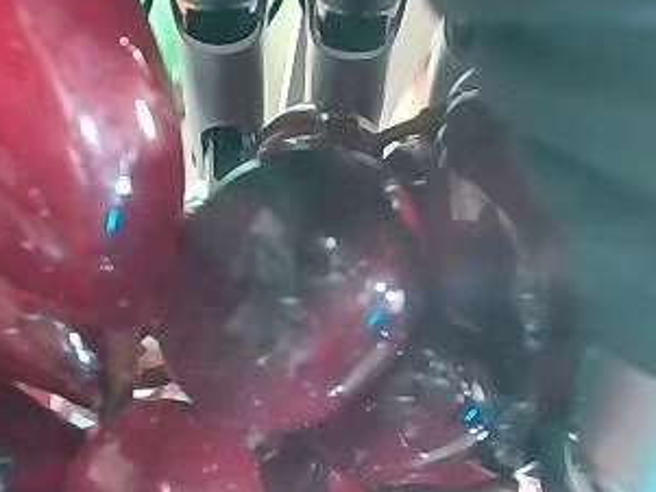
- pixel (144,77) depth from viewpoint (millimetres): 62
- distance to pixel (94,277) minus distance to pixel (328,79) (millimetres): -58
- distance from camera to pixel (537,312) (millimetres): 63
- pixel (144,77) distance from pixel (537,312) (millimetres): 41
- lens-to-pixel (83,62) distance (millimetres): 58
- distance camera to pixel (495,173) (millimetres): 67
